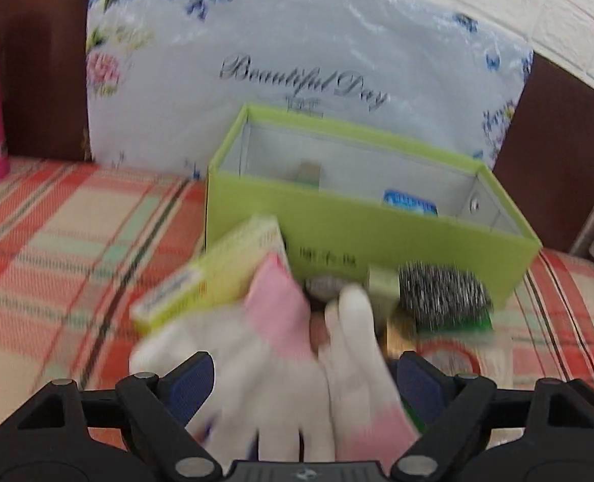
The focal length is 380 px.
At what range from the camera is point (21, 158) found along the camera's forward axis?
0.397 meters

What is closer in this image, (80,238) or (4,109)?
(80,238)

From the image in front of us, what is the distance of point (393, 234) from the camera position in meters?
0.272

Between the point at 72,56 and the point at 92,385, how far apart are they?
345mm

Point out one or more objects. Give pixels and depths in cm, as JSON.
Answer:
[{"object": "steel scourer", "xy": [442, 291], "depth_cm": 24.6}, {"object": "green open box", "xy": [361, 226], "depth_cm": 26.9}, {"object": "small olive box", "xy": [384, 284], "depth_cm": 23.7}, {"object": "floral packaged cushion", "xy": [300, 53], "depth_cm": 34.0}, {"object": "yellow-green carton", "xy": [209, 276], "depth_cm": 21.3}]

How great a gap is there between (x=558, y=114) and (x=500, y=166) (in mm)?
105

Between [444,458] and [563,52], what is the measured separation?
19.15 inches

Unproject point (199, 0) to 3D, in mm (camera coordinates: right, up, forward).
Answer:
(-95, 235, 304)

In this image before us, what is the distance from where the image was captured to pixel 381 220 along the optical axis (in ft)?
0.867

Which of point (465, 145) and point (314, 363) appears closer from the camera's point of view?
point (314, 363)

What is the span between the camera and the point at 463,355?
0.211 meters

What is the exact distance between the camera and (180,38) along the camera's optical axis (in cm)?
32.6

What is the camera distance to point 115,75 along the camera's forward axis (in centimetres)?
34.3

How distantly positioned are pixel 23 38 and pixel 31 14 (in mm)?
31

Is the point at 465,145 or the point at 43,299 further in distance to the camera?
the point at 465,145

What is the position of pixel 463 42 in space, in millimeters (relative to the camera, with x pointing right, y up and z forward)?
(169, 208, 324)

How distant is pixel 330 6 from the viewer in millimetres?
311

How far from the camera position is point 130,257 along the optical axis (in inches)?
11.36
